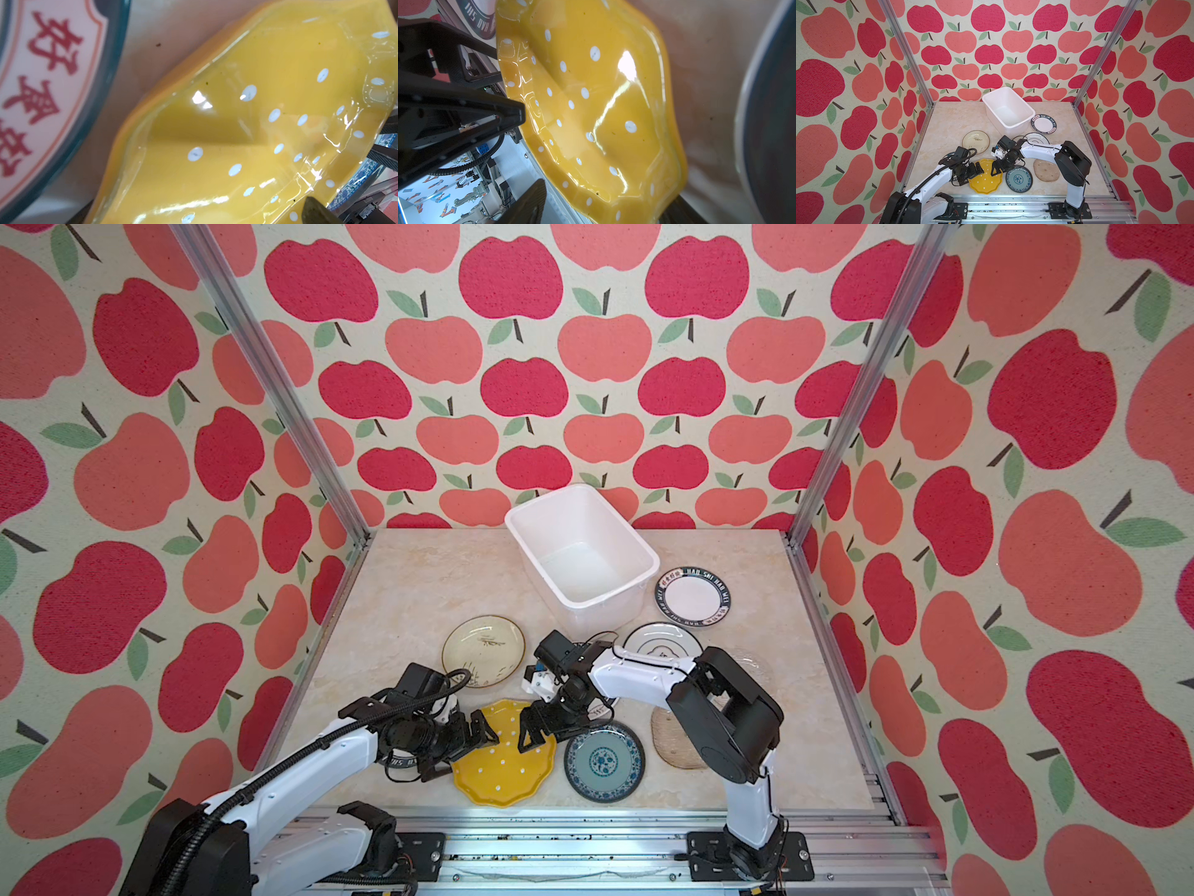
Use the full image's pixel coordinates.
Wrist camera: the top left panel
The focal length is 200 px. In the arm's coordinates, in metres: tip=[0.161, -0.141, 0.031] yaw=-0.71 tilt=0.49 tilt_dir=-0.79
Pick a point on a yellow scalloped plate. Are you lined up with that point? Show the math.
Yellow scalloped plate: at (247, 139)
Going straight down, the gripper lands at: (188, 181)
Offset right in the image: about 0.036 m
Offset up in the image: about 0.013 m
Image right, in the arm's axes = (cos(yaw), sin(yaw)) = (cos(-0.71), sin(-0.71)) = (0.758, -0.652)
Image up, in the arm's axes = (-sin(yaw), cos(yaw)) = (0.652, 0.758)
Move = offset right * image right + offset up * image up = 0.036 * (0.758, -0.652) + 0.013 * (0.652, 0.758) = (0.036, -0.014) m
Target = tip + move = (0.161, -0.141) + (0.036, -0.014) = (0.197, -0.155) m
Length of the move = sqrt(0.036^2 + (-0.014)^2) = 0.039 m
Lined up (within 0.02 m)? 0.039 >= 0.02, so no
